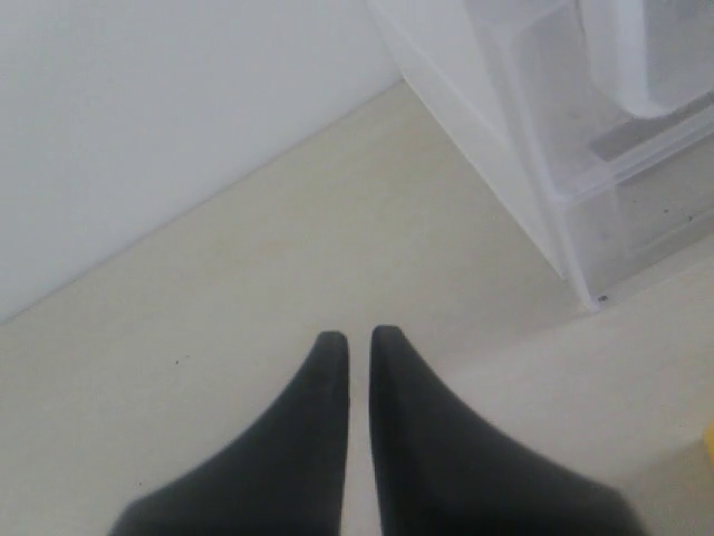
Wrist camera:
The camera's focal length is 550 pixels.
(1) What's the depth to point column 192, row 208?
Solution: 447mm
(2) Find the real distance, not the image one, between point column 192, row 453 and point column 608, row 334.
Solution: 216mm
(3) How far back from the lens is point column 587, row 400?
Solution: 224mm
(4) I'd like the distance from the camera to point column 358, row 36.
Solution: 390mm
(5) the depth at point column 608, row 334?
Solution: 237mm
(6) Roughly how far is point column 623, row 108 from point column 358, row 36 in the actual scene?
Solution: 240mm
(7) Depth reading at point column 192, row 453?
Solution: 295mm
